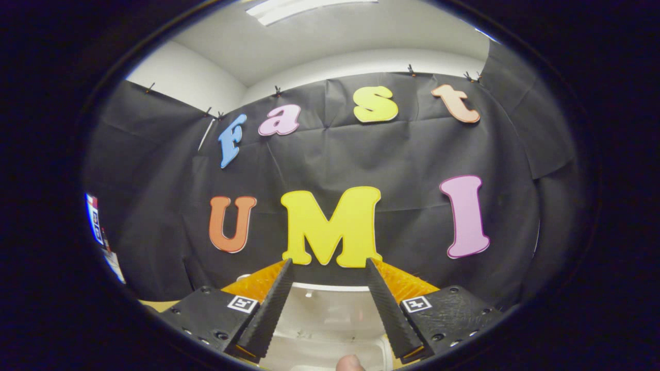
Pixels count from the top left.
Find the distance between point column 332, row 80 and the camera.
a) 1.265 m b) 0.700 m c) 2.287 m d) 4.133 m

b

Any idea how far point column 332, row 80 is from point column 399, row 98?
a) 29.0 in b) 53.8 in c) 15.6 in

c

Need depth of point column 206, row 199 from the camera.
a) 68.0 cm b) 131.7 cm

a

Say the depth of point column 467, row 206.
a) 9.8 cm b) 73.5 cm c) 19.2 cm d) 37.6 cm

d

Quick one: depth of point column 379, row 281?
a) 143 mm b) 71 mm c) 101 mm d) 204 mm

c

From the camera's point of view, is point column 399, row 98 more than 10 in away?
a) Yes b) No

a

